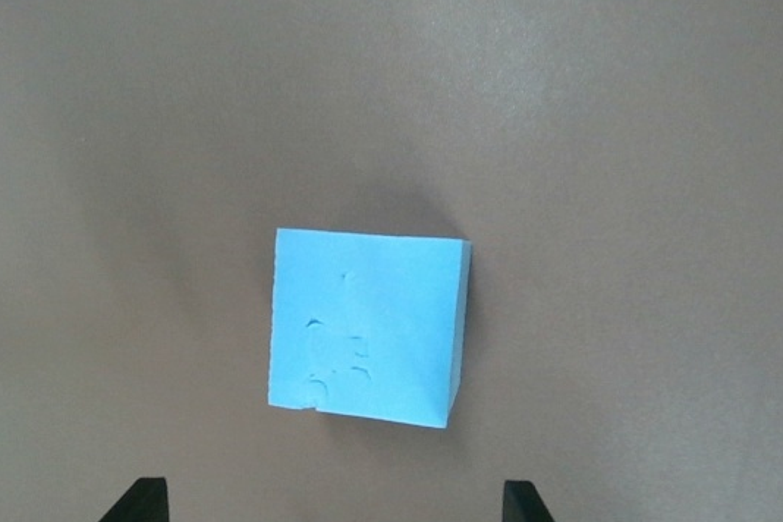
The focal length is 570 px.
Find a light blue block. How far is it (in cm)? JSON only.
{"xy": [368, 307], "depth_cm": 17.9}
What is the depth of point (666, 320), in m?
0.216
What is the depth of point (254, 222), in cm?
25.0
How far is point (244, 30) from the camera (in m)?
0.244
